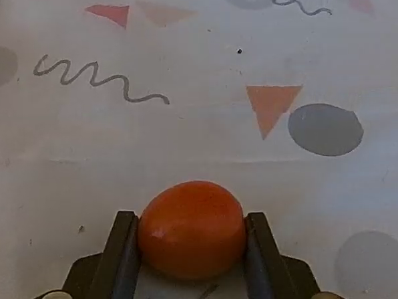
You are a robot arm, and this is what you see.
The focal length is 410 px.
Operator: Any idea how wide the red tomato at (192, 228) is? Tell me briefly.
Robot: My estimate is 3.0 centimetres.
